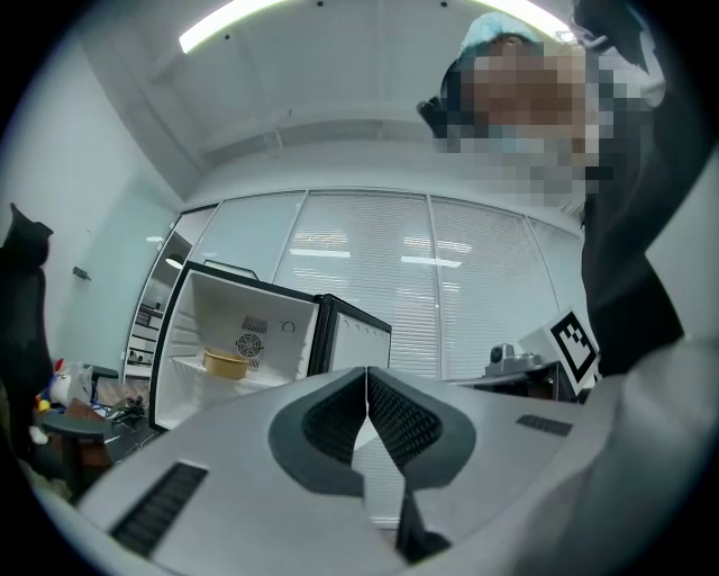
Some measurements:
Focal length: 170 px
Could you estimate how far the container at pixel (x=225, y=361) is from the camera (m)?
Its depth is about 0.327 metres.
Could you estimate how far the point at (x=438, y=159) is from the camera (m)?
Its depth is about 1.604 metres.
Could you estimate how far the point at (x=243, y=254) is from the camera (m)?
Its depth is about 1.184 metres.
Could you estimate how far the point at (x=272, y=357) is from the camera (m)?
Its depth is about 0.541 metres.
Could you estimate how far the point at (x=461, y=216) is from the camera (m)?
Its depth is about 1.250 metres.
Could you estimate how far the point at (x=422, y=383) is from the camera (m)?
Its depth is about 0.086 metres.
